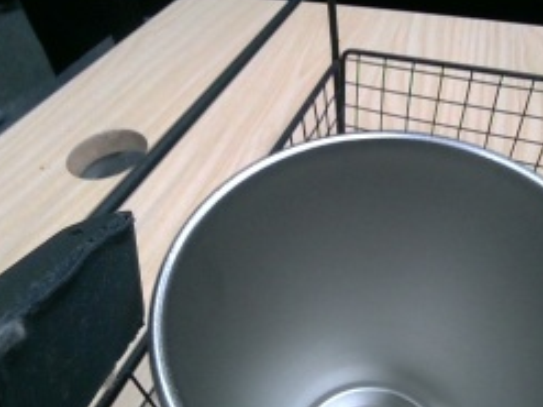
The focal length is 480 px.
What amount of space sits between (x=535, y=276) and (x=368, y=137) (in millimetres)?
49

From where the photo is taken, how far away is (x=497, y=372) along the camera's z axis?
115mm

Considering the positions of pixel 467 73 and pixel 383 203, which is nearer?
pixel 383 203

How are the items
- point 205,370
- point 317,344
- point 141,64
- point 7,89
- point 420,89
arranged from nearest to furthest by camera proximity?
1. point 205,370
2. point 317,344
3. point 420,89
4. point 141,64
5. point 7,89

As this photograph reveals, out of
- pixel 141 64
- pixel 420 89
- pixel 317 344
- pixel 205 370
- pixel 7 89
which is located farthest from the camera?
pixel 7 89

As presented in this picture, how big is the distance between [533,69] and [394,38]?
0.370ft

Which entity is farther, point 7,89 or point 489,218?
point 7,89

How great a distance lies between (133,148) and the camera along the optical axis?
32.0 centimetres

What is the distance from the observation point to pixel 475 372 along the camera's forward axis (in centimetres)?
12.3

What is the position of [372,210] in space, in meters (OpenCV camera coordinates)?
(0.027, 0.002, 0.123)

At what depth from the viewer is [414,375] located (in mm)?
142

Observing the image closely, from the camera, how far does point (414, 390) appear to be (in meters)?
0.14

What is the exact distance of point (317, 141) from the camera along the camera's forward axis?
112 mm

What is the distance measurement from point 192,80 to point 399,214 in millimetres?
284

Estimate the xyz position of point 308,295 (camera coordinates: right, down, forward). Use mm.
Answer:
(11, 26, 134)

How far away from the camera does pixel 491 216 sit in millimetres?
107

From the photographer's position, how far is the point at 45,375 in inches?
2.41

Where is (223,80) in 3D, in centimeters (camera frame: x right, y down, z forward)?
(-1.3, -3.4, 13.4)

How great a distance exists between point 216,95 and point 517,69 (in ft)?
0.97

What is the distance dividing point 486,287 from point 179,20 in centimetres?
41.0

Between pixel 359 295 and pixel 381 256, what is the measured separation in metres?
0.01

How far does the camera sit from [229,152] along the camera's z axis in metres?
0.30

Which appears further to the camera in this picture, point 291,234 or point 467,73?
point 467,73
